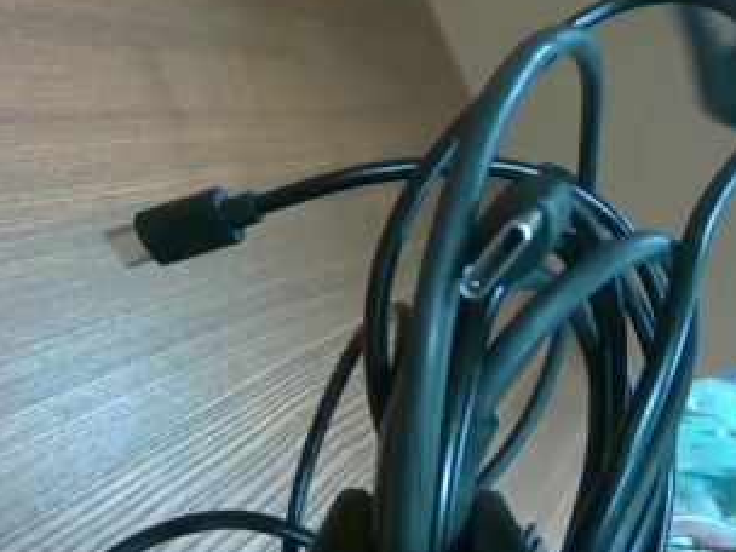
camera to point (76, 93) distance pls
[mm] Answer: 440 millimeters.
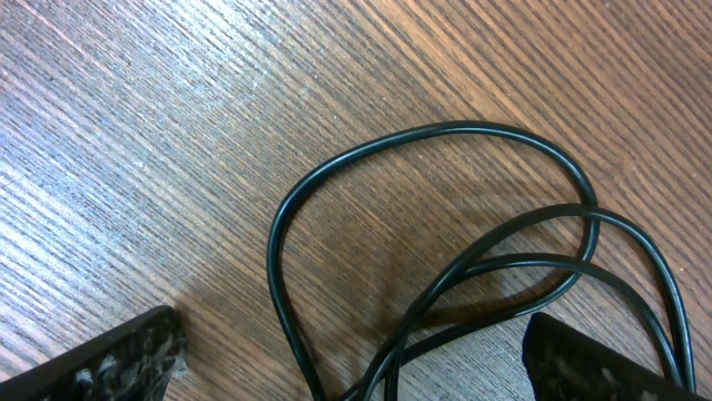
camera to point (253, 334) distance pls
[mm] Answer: 101 millimeters.
